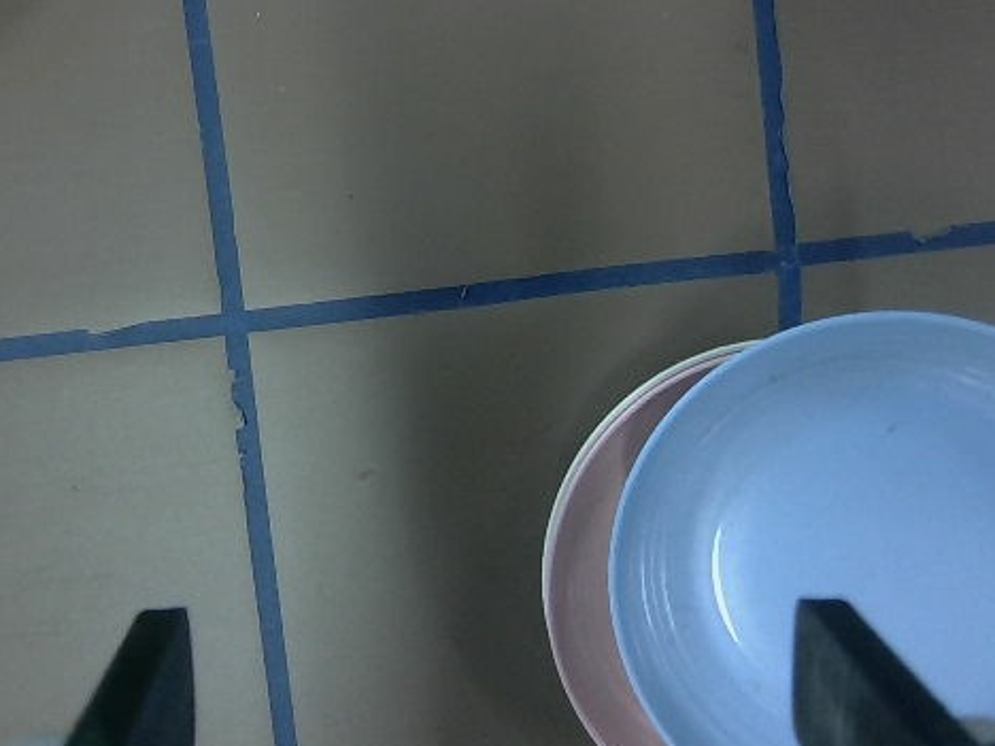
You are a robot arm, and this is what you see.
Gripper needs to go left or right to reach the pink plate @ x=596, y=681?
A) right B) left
A)
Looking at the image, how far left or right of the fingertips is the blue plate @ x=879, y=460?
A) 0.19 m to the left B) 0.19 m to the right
B)
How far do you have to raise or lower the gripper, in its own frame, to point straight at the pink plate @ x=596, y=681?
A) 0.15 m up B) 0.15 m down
B)
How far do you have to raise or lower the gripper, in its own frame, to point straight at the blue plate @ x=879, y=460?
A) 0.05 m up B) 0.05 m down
B)
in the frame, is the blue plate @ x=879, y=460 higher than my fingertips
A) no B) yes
B)
